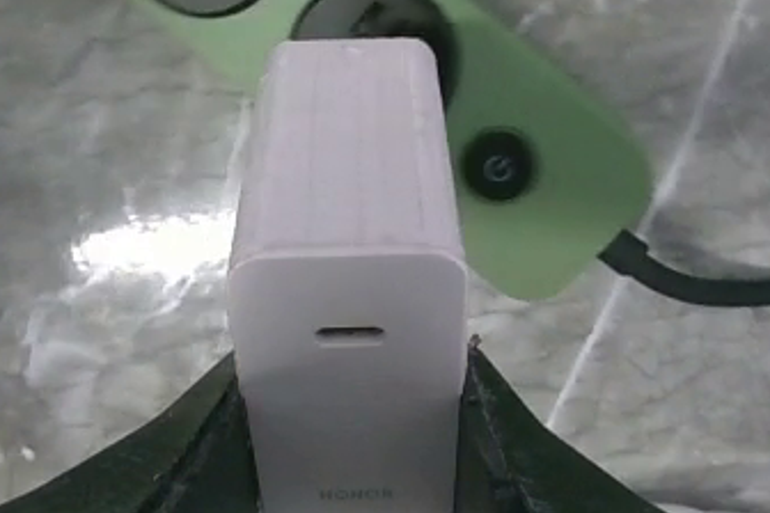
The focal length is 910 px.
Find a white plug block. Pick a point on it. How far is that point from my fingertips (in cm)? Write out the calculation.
Where the fingertips would meet: at (358, 368), depth ≈ 14.9 cm
White plug block: at (344, 282), depth ≈ 10.6 cm
Forward = object depth − fingertip depth = 10.6 − 14.9 = -4.3 cm
Right of the fingertips ≈ 0.0 cm
Down from the fingertips ≈ -1.5 cm
Total distance = √(forward² + right² + down²) = √((-4.3)² + 0.0² + (-1.5)²) = 4.6 cm
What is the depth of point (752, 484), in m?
0.255
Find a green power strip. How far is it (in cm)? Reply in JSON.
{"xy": [548, 168], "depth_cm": 19.6}
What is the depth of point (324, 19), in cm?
18.8
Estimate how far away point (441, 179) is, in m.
0.116
